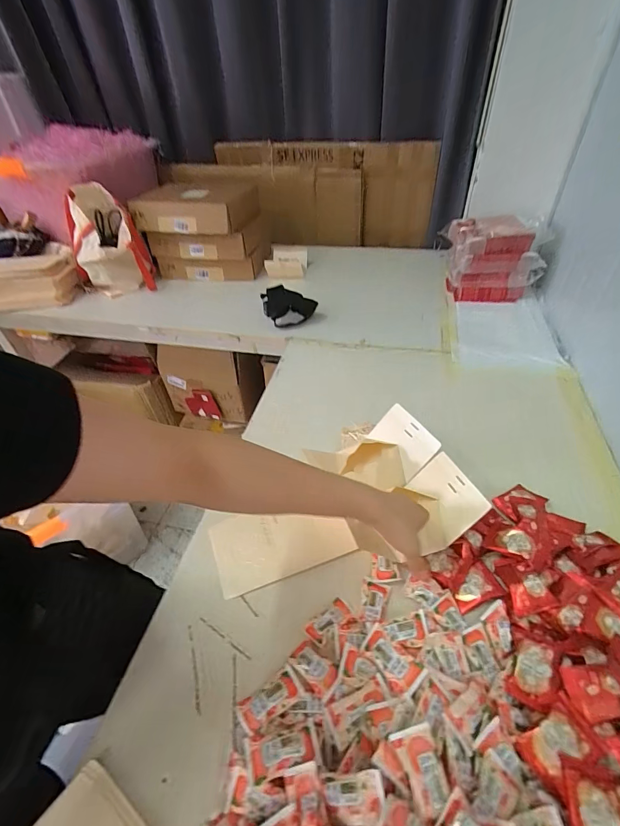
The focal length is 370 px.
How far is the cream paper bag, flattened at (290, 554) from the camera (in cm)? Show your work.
Edges: (216, 571), (346, 523)
Real size ≈ 22.0 cm
Apparent size = sqrt((346 - 216)^2 + (571 - 523)^2) = 139 px
Distance from the camera = focal length * real size / apparent size = 370 * 22.0 / 139 = 58.6 cm
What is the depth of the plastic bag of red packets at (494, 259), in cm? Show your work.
Edges: (447, 266), (546, 266)
Real size ≈ 30.1 cm
Apparent size = 546 - 447 = 99 px
Distance from the camera = focal length * real size / apparent size = 370 * 30.1 / 99 = 112.5 cm
